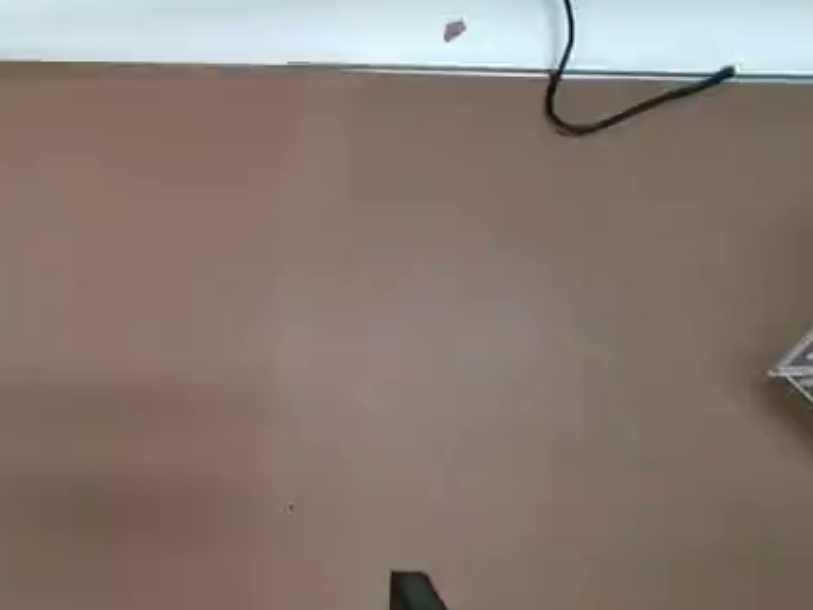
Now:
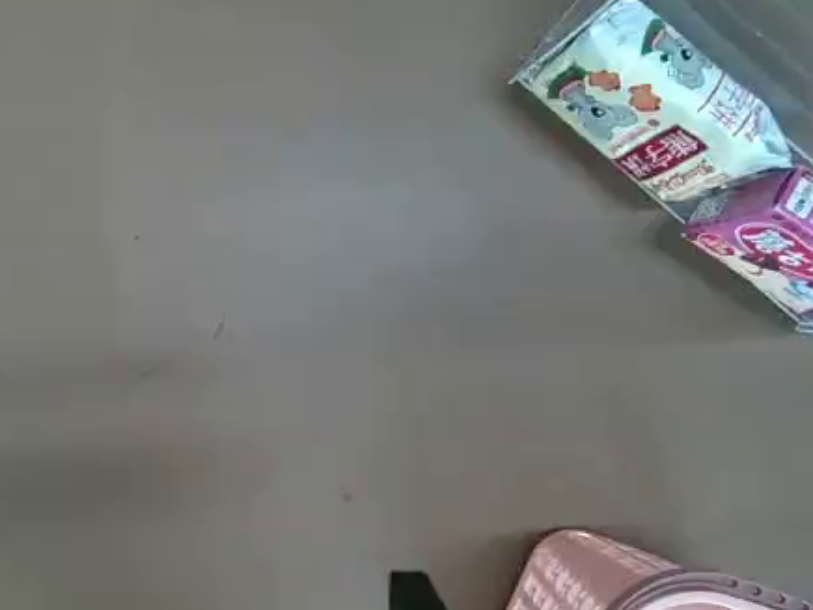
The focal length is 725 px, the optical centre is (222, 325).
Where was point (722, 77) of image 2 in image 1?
out of view
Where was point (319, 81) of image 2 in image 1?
[532, 347]
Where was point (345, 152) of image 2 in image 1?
[557, 435]
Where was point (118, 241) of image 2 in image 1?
[267, 510]
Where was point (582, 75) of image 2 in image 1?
out of view
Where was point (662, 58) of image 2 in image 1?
out of view
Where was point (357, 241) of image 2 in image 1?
[563, 547]
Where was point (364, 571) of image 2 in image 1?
out of view
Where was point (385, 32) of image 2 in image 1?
[617, 299]
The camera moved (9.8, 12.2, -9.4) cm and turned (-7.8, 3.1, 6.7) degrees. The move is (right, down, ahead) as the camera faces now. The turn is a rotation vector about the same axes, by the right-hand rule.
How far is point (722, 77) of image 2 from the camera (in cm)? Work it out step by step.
Same point in image 1: out of view, so can't triangulate
Depth ≈ 47.0 cm
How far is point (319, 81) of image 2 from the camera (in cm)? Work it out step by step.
Same point in image 1: (532, 347)
Lens distortion: small
Corrected for the turn = (532, 347) rotated by (7.8, -3.1, -6.7) degrees = (484, 215)
Parallax in x = 484 - 319 = 165 px
Pixels from centre = 484 - 222 = 262 px
Depth = (focal length * move right - pixels from centre * move ahead) / parallax = (725 * 9.8 - 262 * (-9.4)) / 165 = (7105 - (-2462.8)) / 165 = 9567.8 / 165 = 58.0 cm
